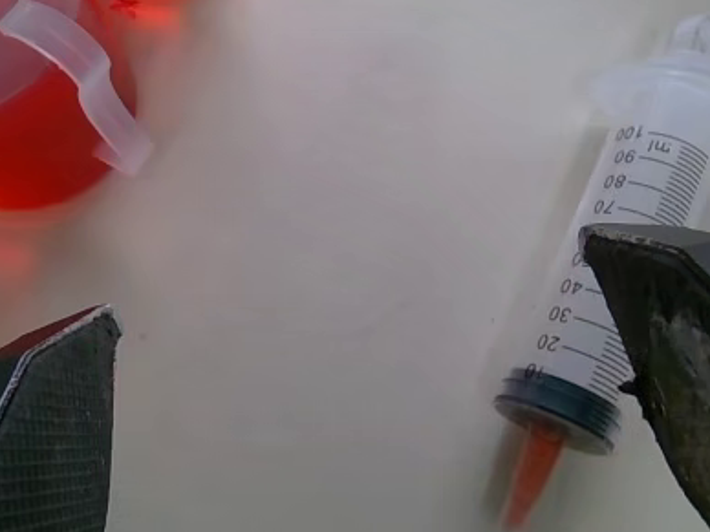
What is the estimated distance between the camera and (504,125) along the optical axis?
26.3cm

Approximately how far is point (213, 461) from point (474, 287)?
0.327 ft

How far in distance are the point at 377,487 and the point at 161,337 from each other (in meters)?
0.08

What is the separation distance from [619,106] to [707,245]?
0.648 ft

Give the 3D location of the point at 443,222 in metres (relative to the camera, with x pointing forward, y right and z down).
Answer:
(0.250, 0.029, -0.015)

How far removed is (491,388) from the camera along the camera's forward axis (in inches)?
9.08

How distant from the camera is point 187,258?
0.24 meters

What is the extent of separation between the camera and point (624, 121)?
0.26 metres

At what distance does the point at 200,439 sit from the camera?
8.74 inches

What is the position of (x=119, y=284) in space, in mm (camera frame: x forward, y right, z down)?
(241, -80, 6)

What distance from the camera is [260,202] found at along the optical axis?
9.92 inches

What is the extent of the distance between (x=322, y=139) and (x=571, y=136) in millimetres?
86

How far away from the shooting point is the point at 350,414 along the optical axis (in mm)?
226

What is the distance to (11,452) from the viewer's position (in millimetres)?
67

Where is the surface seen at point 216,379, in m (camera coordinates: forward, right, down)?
(0.229, -0.044, 0.036)

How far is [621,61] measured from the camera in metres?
0.27

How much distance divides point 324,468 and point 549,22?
7.19 inches

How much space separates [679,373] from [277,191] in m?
0.19
